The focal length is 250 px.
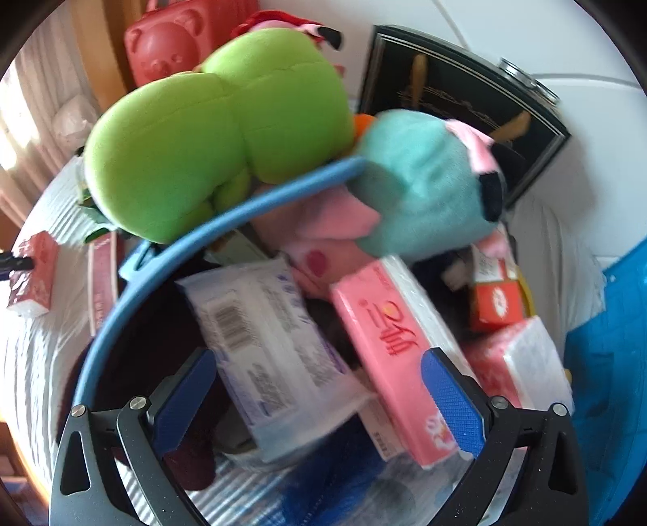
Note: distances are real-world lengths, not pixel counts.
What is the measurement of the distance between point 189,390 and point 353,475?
158mm

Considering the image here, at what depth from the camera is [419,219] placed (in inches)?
4.60

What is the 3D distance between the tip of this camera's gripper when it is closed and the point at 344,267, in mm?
50

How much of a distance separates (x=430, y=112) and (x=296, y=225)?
0.235 meters

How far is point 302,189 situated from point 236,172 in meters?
0.049

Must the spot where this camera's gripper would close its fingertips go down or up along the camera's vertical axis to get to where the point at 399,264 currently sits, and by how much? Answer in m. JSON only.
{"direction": "up", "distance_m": 0.043}

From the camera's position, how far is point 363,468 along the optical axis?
156 mm

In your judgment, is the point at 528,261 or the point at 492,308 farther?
the point at 528,261

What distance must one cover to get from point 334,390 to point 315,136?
5.76 inches

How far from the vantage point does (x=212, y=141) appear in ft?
0.361

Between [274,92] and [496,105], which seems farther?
[496,105]

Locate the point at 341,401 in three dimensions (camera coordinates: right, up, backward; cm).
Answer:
(1.2, -6.6, -12.0)

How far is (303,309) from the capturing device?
0.133 metres

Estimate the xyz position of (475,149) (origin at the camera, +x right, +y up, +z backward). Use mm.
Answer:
(78, 63, -94)

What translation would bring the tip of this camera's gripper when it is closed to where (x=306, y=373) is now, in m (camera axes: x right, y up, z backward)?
(-0.008, -0.012, 0.010)

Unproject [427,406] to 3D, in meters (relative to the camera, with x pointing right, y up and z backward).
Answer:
(0.051, -0.062, -0.099)

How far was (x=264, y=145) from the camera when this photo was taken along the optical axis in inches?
5.00

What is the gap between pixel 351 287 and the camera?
0.132 meters

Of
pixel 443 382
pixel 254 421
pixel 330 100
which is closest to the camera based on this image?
pixel 443 382

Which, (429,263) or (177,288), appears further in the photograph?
(429,263)

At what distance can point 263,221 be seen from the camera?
164mm

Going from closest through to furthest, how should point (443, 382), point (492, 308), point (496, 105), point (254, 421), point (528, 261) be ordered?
1. point (443, 382)
2. point (254, 421)
3. point (492, 308)
4. point (496, 105)
5. point (528, 261)

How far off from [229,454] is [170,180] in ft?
0.523

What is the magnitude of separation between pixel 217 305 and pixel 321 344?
0.198 ft

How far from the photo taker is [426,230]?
118 mm

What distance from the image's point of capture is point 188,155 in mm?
107

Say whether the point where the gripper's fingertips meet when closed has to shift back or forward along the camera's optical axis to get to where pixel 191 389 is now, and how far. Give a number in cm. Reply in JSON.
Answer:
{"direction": "back", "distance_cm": 4.8}
